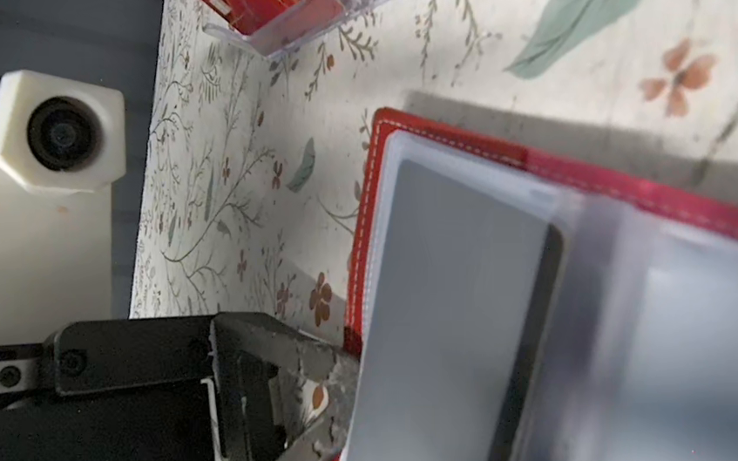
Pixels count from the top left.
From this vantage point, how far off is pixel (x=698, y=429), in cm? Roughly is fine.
About 7 centimetres.
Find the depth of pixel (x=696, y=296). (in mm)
Around 75 millimetres.
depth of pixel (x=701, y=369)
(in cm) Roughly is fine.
I'd estimate 7 centimetres.
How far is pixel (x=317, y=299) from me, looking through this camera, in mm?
Maybe 198 millimetres.
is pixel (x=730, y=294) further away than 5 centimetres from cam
Yes.
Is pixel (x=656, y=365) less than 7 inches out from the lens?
Yes.
